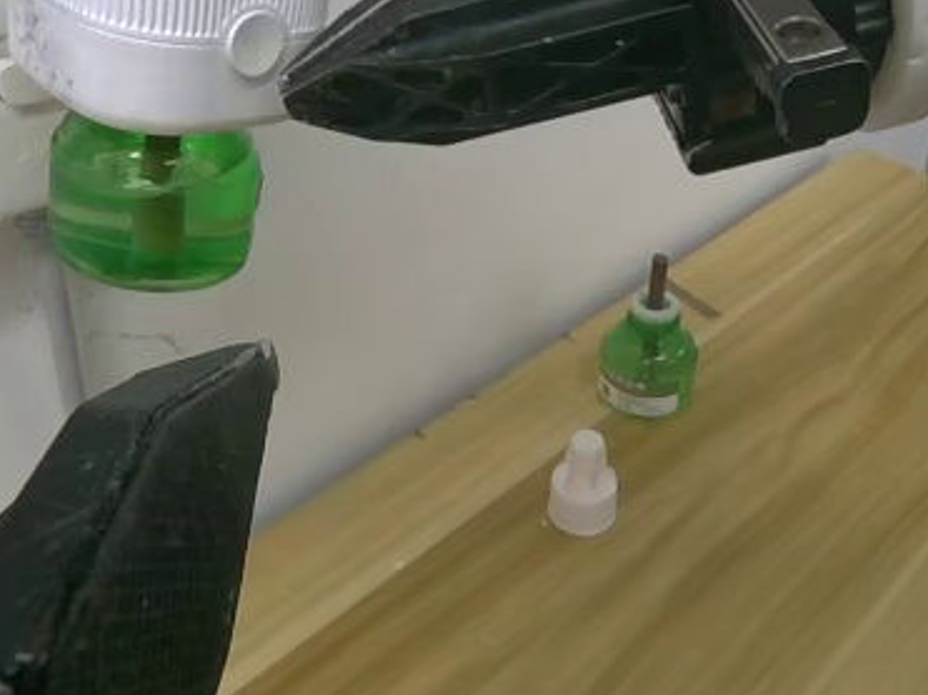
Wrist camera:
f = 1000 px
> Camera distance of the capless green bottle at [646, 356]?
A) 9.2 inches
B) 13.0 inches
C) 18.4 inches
C) 18.4 inches
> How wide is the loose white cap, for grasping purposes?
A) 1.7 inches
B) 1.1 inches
B) 1.1 inches
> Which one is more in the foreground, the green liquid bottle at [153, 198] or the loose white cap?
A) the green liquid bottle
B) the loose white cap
A) the green liquid bottle
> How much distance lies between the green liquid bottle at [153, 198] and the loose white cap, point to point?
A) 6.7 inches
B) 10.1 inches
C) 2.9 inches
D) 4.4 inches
B) 10.1 inches
